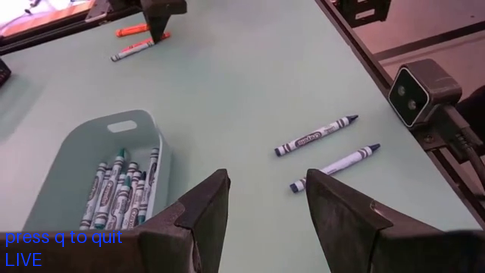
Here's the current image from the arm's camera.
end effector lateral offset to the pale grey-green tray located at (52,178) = Left: 0.191 m
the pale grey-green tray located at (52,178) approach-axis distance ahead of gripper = 0.105 m
